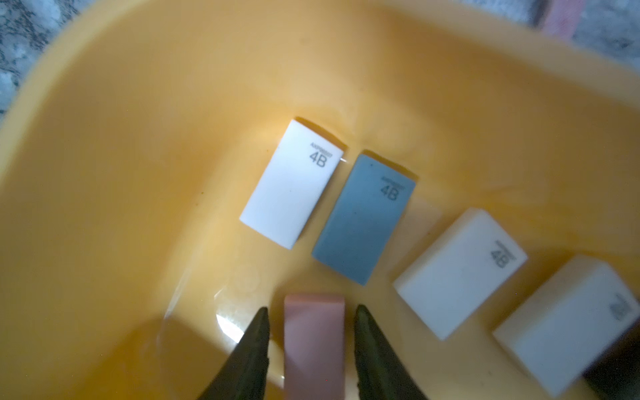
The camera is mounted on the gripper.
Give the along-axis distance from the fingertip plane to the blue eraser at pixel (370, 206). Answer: 15 mm
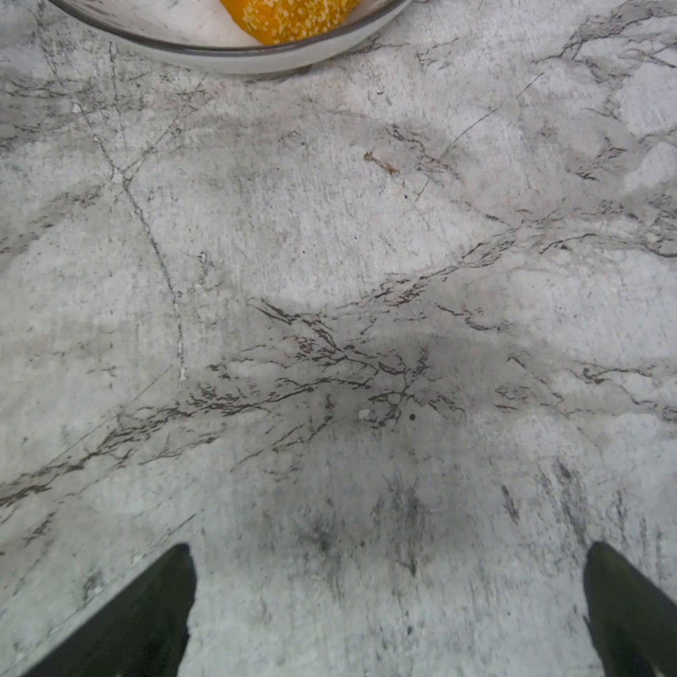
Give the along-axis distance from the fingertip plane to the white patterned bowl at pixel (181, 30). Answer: 177 mm
